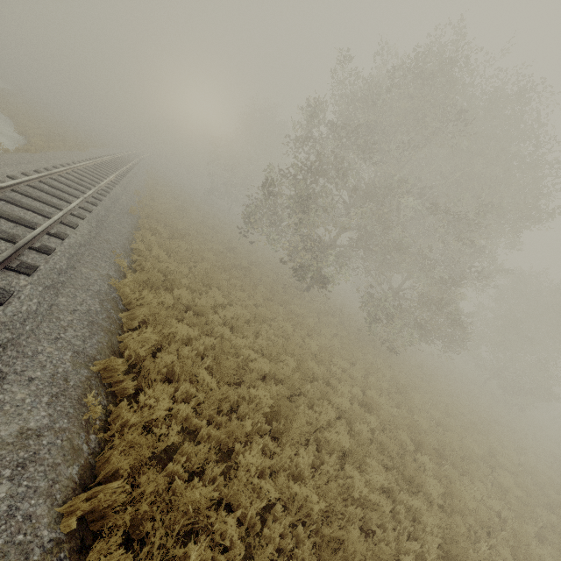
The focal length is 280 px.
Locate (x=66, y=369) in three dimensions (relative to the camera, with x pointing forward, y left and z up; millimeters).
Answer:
(4344, 3319, -1378)

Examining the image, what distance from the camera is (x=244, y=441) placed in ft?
17.0

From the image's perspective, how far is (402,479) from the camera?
7219 mm

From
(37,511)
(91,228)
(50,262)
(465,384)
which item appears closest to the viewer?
(37,511)

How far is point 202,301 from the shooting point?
372 inches

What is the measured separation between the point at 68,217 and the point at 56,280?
14.1 ft

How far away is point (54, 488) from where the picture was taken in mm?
3035

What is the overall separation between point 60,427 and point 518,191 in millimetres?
22602

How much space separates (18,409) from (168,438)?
2208 millimetres

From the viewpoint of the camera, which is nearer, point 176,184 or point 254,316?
point 254,316

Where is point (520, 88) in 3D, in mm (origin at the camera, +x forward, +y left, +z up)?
(15734, -13448, 10793)

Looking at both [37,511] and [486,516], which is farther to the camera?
[486,516]

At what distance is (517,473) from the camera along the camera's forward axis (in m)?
11.7

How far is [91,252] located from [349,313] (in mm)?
18001

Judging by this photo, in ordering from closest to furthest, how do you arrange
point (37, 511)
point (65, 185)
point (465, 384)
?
1. point (37, 511)
2. point (65, 185)
3. point (465, 384)

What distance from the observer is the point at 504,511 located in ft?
27.7

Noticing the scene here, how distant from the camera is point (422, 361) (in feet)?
72.5

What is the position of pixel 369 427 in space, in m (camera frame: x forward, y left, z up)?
(7.80, -2.47, -4.08)

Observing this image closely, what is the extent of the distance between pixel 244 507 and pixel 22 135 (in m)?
25.8

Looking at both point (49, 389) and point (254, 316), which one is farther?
point (254, 316)

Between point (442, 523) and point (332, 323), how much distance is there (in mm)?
11411

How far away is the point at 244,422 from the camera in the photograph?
5.81 m

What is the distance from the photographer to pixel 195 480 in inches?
159
